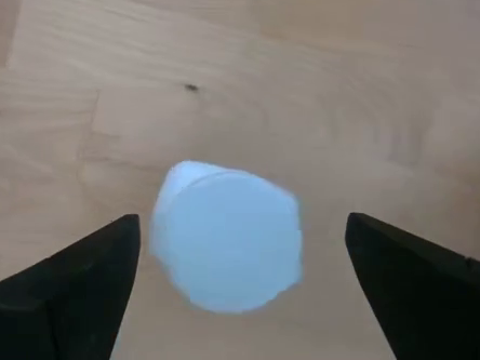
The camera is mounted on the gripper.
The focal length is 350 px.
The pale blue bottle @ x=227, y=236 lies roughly 0.01 m from the fingertips.
